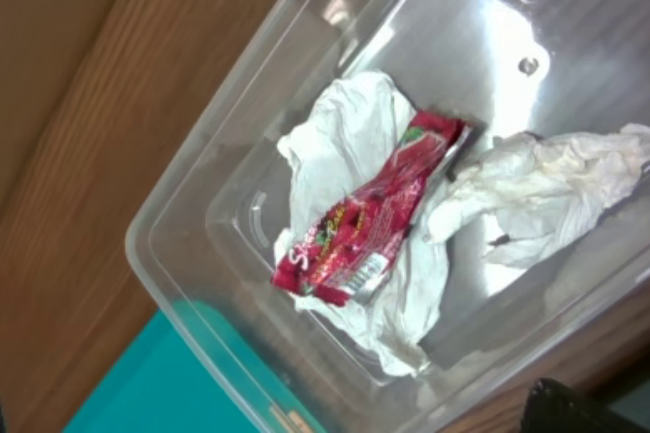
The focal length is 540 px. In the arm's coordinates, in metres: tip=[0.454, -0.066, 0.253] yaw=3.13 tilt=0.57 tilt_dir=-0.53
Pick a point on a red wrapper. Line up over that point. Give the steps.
Red wrapper: at (373, 213)
Where the gripper would land: (465, 216)
Gap right in the picture ≈ -0.048 m
Gap up in the picture ≈ -0.002 m
Picture right, in the arm's axes = (cos(yaw), sin(yaw)) = (cos(3.13), sin(3.13)) = (-1.000, 0.012)
Picture up, in the arm's axes = (-sin(yaw), cos(yaw)) = (-0.012, -1.000)
Move = gap right × picture right + gap up × picture up = -0.048 × (-1.000, 0.012) + (-0.002) × (-0.012, -1.000) = (0.048, 0.001) m
New position = tip + move = (0.454, -0.066) + (0.048, 0.001) = (0.502, -0.065) m
Length of the move = √(0.048² + 0.001²) = 0.048 m
Lined up before the move (within 0.02 m)? 0.048 ≥ 0.02, so no
